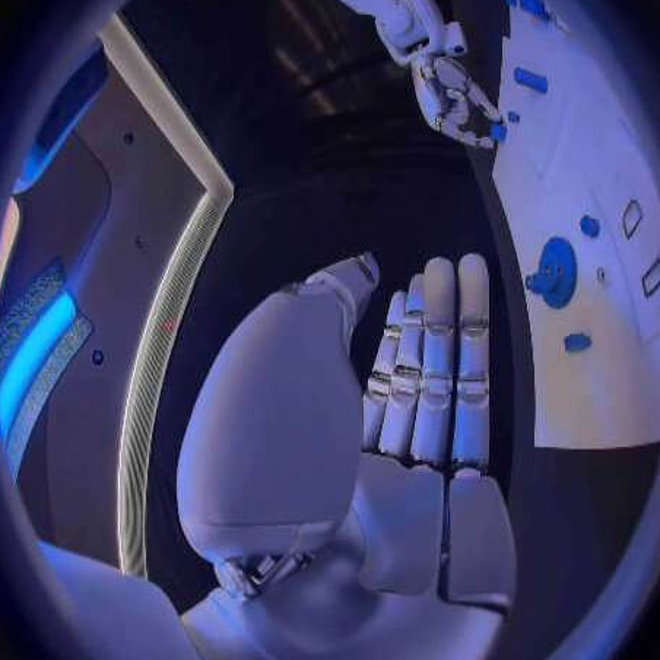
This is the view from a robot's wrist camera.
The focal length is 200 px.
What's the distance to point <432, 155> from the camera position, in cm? Depth: 77.8 centimeters.
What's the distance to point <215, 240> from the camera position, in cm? Depth: 118.2 centimeters.
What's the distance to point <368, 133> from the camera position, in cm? Depth: 100.2 centimeters.
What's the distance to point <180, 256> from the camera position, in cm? Depth: 101.2 centimeters.
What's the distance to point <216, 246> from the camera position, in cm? Depth: 114.4 centimeters.
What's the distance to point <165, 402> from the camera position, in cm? Depth: 82.8 centimeters.
